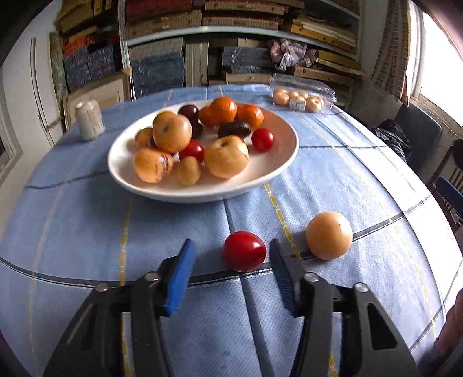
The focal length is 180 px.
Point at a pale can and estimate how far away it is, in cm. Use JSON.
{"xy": [89, 117], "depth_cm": 26.0}
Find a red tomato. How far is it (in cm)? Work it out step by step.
Location: (245, 251)
Endpoints: (223, 245), (264, 258)
Span in pixels = √((264 − 223)² + (258 − 245)²) = 43 px
True span ≈ 3.1 cm
Depth = focal length × true span ÷ span in pixels = 180 × 3.1 ÷ 43 = 13.0 cm
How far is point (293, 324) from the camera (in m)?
0.104
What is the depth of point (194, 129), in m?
0.243
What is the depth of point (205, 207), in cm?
17.8
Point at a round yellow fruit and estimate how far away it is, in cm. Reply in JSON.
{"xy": [328, 232], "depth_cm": 12.9}
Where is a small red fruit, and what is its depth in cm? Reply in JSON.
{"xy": [195, 149], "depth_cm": 18.8}
